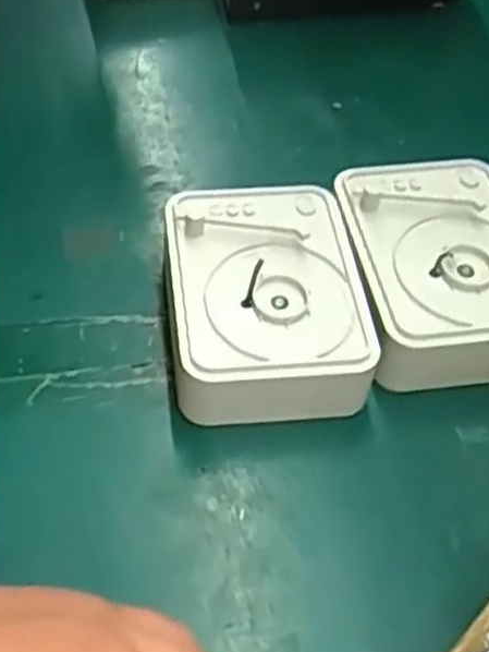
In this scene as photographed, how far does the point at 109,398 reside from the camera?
1.442 ft

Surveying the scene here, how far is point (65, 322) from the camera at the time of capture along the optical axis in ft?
1.524

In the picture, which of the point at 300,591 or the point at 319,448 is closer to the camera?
the point at 300,591

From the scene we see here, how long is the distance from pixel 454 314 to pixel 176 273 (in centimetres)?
14.1

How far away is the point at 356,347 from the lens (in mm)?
413

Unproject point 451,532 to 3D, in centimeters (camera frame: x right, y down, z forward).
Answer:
(9.5, 9.4, 41.3)

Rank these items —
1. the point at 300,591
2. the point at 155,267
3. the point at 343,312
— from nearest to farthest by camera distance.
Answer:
the point at 300,591, the point at 343,312, the point at 155,267

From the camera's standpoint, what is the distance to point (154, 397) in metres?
0.442

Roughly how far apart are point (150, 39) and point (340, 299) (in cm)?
32.3

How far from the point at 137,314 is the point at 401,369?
5.65 inches

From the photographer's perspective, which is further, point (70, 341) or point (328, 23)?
point (328, 23)

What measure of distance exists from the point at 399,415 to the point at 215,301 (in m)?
0.113

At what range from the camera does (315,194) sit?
474 mm

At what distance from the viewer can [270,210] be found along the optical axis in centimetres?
46.4

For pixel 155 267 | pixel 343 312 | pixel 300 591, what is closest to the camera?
pixel 300 591

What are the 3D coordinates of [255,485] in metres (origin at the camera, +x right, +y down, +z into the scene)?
(0.005, 0.075, 0.416)

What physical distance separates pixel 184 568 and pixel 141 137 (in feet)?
0.935

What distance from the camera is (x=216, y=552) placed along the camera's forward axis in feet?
1.300

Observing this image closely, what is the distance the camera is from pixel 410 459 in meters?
0.436

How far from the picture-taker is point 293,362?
40.7cm

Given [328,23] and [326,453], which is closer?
[326,453]

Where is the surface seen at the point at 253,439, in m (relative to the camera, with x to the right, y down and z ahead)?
(0.004, 0.056, 0.434)

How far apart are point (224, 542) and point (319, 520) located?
0.046 meters
